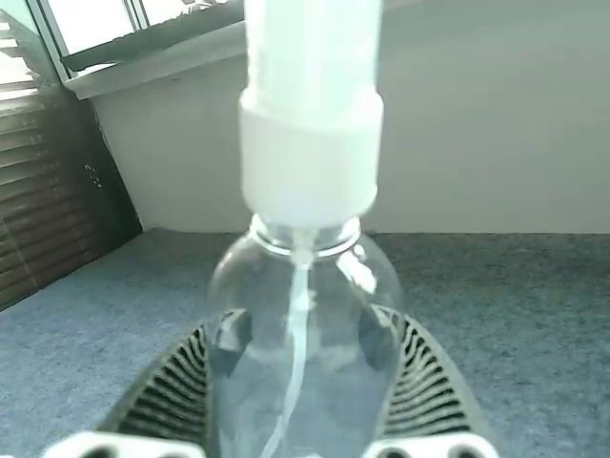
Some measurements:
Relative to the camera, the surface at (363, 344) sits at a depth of nine centimetres.
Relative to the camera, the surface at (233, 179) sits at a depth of sixty-two centimetres.
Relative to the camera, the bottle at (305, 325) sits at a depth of nine centimetres.
